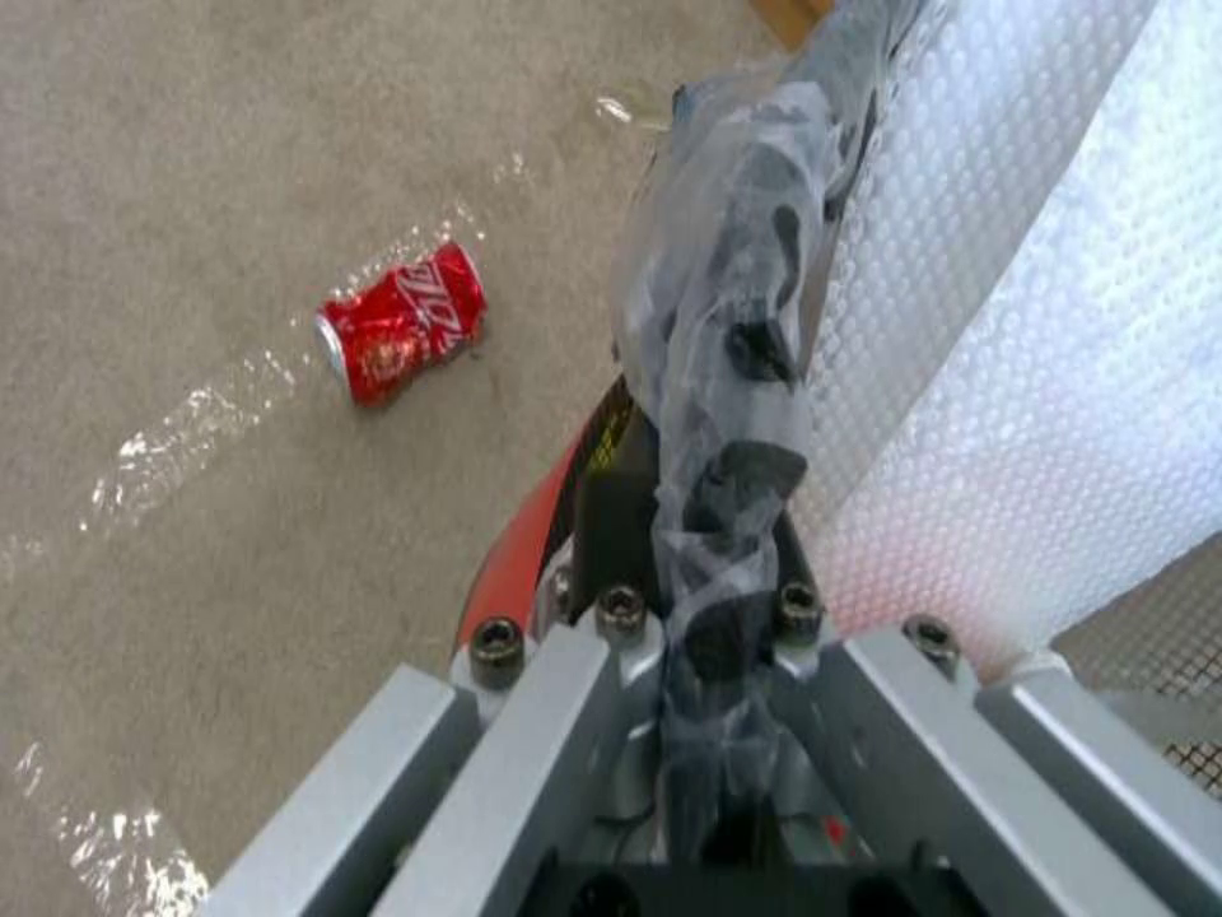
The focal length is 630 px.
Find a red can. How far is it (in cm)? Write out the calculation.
Location: (400, 321)
Edge pixels: (332, 363), (483, 288)
Size in the image = √((483 − 332)² + (363 − 288)²) = 169 px
Actual size ≈ 12.2 cm
Distance from the camera = focal length × actual size ÷ size in the image = 630 × 12.2 ÷ 169 = 45.5 cm
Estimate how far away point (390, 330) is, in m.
0.475
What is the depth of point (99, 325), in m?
0.454
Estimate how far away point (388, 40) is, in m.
0.607
